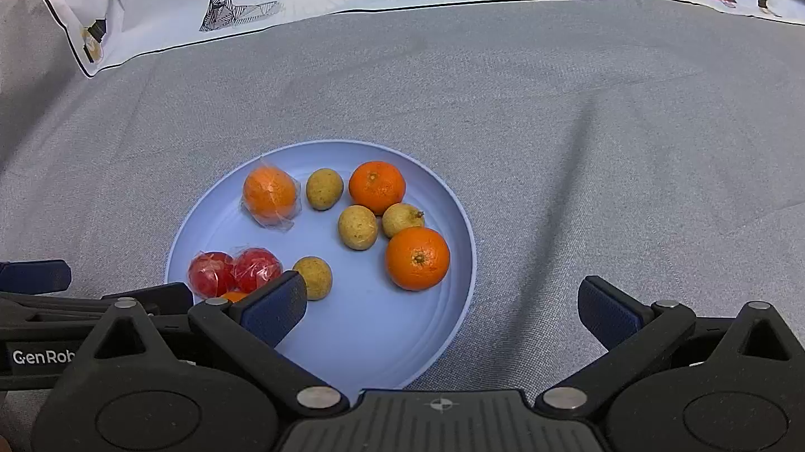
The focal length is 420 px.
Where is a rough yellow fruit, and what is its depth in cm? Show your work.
Location: (401, 216)
Opposite edges: (382, 225), (421, 211)
Size in the image = √((421 − 382)² + (225 − 211)²) = 41 px
Actual size ≈ 2.6 cm
Depth = focal length × actual size ÷ size in the image = 420 × 2.6 ÷ 41 = 26.6 cm
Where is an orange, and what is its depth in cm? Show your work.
Location: (417, 254)
Opposite edges: (385, 258), (449, 258)
Size in the image = 449 − 385 = 64 px
Actual size ≈ 3.8 cm
Depth = focal length × actual size ÷ size in the image = 420 × 3.8 ÷ 64 = 24.9 cm
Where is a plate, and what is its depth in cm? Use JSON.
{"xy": [374, 335], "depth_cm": 23.3}
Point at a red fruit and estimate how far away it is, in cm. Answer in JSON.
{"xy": [209, 274], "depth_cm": 22.5}
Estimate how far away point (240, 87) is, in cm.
39.6
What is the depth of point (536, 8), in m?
0.51
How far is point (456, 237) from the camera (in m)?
0.26
